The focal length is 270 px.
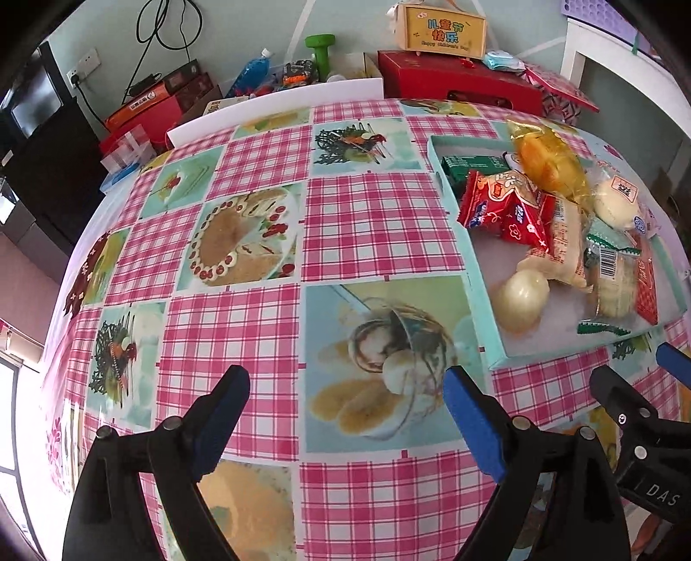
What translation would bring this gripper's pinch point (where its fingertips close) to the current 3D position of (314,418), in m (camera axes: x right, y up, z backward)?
(-0.018, -0.040, -0.020)

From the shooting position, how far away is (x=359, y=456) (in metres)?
0.137

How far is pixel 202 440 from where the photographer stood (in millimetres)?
63

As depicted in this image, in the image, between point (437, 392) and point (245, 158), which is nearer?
point (437, 392)

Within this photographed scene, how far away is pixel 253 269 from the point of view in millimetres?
208

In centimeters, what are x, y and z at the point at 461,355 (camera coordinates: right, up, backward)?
(7.6, -3.8, -15.8)

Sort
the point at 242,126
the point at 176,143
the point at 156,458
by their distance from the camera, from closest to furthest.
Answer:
the point at 156,458, the point at 242,126, the point at 176,143

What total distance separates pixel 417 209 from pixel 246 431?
0.221m

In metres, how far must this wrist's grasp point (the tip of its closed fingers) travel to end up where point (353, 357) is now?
0.037

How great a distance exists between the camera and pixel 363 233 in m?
0.212

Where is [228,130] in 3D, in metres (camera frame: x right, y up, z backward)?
(-0.186, 0.268, -0.335)

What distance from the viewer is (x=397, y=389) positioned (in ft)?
0.504

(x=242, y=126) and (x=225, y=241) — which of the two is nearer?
(x=225, y=241)

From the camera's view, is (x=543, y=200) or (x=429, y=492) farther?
(x=543, y=200)

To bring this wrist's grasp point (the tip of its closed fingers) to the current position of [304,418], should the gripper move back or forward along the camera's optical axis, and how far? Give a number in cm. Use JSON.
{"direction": "forward", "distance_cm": 2.1}

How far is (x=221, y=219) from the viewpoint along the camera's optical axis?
0.798ft

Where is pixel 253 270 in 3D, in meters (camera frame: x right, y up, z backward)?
(-0.074, 0.022, -0.207)

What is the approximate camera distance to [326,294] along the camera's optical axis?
18.9 cm

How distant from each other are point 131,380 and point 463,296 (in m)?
0.286

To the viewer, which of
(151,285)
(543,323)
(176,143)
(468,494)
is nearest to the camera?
(468,494)

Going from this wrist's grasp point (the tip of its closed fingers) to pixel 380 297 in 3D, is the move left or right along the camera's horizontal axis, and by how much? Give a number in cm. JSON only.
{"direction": "right", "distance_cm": 2.5}

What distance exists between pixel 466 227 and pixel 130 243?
14.75 inches

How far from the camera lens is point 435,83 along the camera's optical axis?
351 mm

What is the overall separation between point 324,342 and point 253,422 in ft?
0.237

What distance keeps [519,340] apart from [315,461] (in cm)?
15.5

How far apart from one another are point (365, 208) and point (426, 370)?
146 millimetres

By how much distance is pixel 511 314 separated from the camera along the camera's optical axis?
0.149 meters
